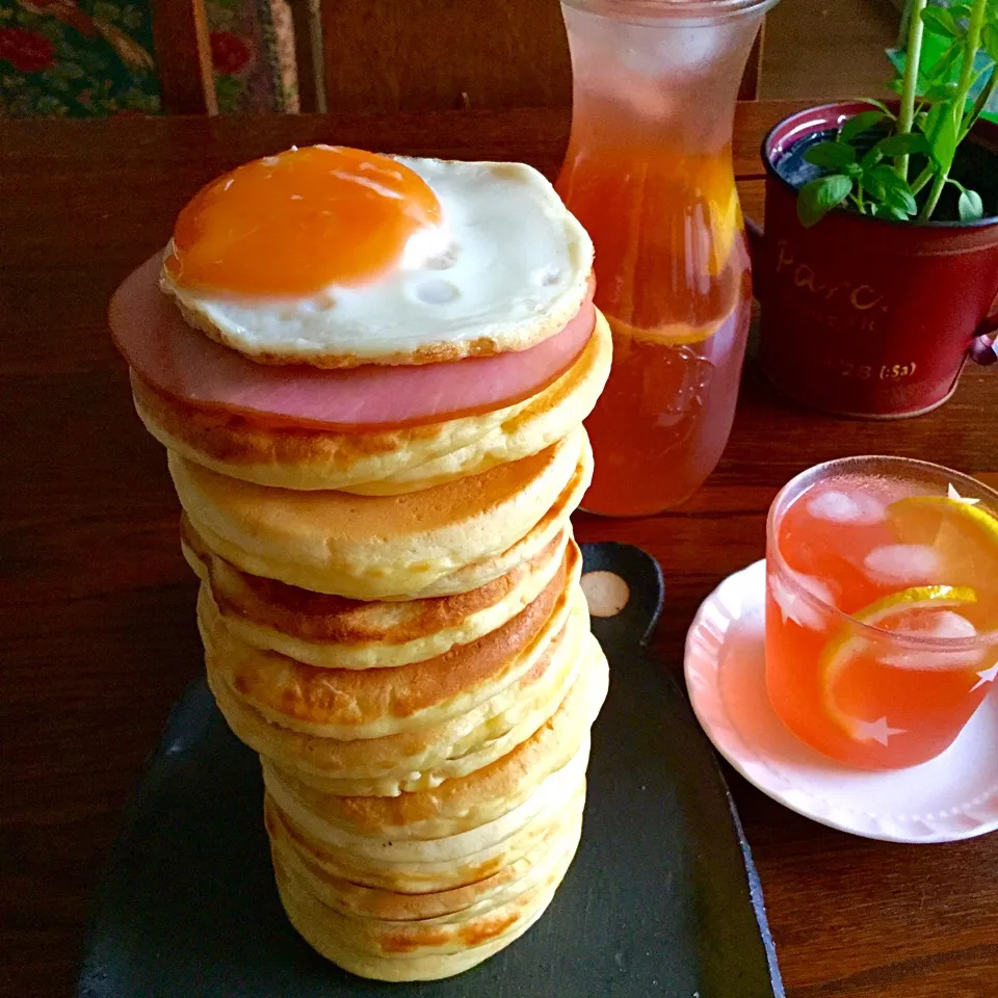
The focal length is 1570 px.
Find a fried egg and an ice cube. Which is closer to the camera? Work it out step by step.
Fried egg: pixel (375, 258), depth: about 37.2 cm
Ice cube: pixel (937, 632), depth: about 46.4 cm
Compare the depths: 37.2 < 46.4
Answer: fried egg
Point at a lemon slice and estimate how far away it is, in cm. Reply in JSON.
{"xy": [860, 645], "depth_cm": 46.3}
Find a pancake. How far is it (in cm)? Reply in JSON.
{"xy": [386, 446], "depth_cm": 35.8}
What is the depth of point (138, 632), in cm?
52.2
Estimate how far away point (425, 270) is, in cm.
37.8
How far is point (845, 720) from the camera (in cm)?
47.3
